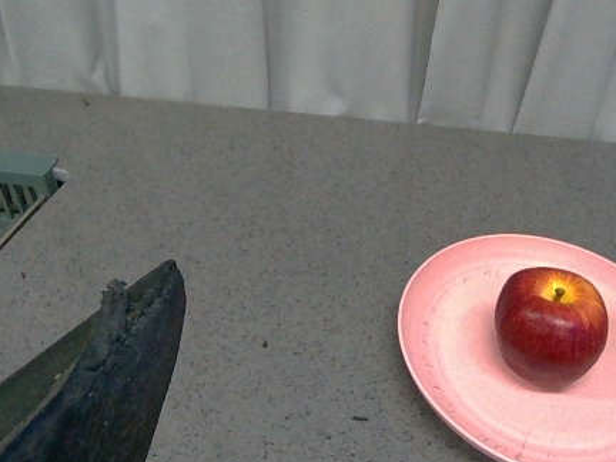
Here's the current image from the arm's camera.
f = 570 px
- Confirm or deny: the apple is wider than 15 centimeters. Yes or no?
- no
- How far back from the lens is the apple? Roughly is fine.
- 39 centimeters
